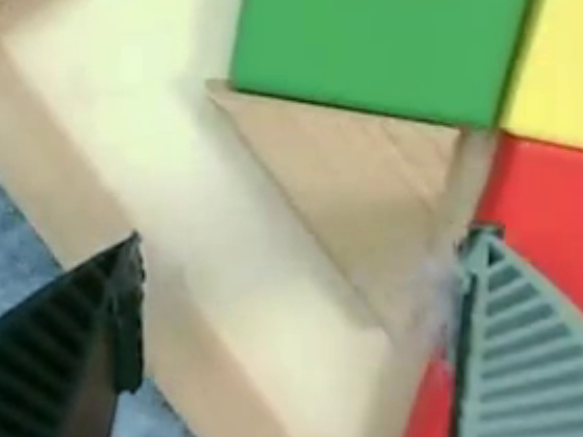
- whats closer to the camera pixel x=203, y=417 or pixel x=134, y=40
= pixel x=134, y=40
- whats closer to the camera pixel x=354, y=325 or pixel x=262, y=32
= pixel x=262, y=32
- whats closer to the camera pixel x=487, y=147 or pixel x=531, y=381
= pixel x=531, y=381
